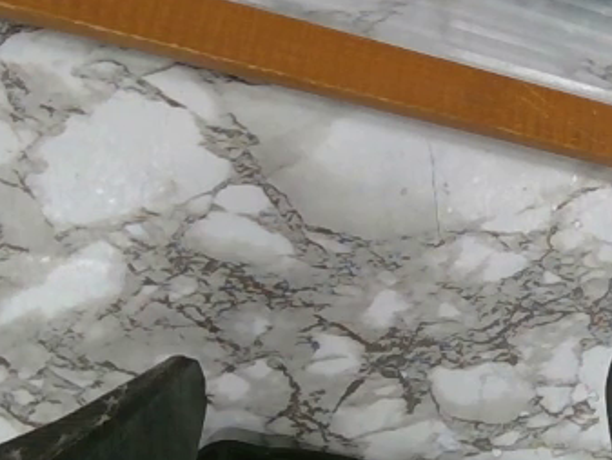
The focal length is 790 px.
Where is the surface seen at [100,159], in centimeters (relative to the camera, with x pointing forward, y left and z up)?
(26.8, 6.4, 2.2)

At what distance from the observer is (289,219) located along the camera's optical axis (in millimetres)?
274

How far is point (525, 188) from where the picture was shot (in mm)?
283

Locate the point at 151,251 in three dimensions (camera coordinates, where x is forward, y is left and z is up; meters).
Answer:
(0.270, 0.049, -0.008)

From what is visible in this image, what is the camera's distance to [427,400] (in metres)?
0.28

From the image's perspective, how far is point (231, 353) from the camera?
0.27 meters

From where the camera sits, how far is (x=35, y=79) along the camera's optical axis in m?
0.27

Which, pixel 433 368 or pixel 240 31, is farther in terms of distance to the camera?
pixel 433 368

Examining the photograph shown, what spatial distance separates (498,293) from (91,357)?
0.461 ft

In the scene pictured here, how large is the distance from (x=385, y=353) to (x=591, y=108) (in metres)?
0.11

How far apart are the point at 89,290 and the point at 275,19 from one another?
105mm

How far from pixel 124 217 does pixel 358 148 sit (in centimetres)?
8.0

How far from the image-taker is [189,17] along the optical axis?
0.25 metres

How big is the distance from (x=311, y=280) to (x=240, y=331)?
0.096ft

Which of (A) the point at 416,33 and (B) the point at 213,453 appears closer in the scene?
(B) the point at 213,453

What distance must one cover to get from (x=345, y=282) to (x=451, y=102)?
0.07 m

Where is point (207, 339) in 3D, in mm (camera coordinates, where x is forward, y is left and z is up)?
(272, 31, -37)

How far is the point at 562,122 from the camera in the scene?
0.26 metres

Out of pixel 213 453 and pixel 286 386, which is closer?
pixel 213 453

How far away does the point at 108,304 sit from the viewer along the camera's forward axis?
0.27 m

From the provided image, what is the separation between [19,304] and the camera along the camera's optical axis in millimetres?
266
